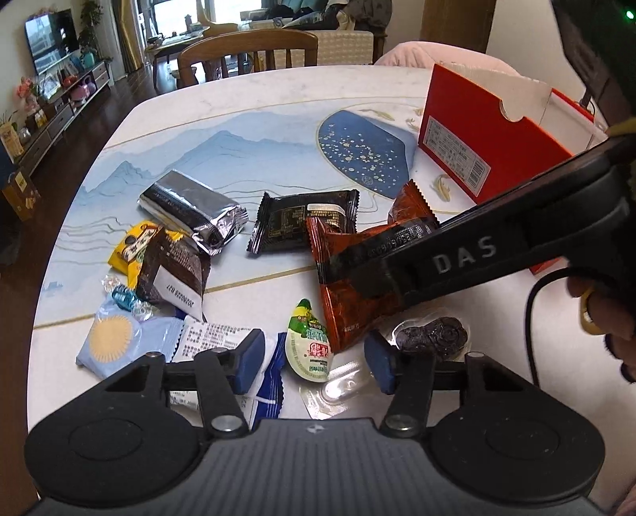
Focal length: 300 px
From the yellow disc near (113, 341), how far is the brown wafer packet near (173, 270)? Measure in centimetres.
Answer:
It comes to 6.4 centimetres.
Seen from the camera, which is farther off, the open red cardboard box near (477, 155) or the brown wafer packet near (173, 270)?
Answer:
The more distant is the open red cardboard box.
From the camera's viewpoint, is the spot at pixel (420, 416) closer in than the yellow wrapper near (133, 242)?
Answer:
Yep.
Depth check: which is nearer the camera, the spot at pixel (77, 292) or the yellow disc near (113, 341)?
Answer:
That would be the yellow disc near (113, 341).
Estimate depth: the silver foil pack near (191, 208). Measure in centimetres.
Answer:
The silver foil pack near (191, 208) sits about 22.5 centimetres away.
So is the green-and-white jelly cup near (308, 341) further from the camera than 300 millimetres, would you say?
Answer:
Nope.
